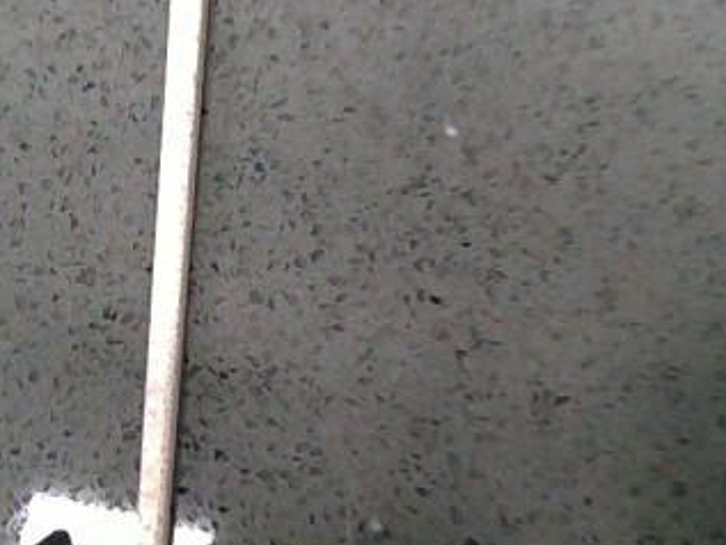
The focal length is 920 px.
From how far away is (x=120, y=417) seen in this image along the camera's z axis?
7.54 inches

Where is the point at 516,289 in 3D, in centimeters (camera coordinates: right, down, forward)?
(3.2, 0.4, 19.3)

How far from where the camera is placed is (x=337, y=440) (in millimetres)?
190

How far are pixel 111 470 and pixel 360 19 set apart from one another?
0.361 ft

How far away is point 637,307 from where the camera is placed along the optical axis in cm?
19.1

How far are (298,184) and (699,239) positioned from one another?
0.09 meters

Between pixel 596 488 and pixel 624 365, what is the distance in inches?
1.04

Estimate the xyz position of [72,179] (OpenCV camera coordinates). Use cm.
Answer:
(-6.3, -2.0, 19.8)

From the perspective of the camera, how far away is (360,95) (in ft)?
0.65

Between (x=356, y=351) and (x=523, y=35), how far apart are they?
0.250 ft

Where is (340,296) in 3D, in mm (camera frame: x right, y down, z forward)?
(-5, 5, 194)

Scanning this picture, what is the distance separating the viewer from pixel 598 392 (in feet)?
0.62

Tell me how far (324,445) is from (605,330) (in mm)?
64

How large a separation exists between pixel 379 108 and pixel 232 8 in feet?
0.13

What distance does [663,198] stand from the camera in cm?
19.4

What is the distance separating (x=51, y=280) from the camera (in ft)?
0.64

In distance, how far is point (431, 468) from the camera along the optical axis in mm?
188

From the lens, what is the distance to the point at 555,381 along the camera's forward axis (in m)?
0.19
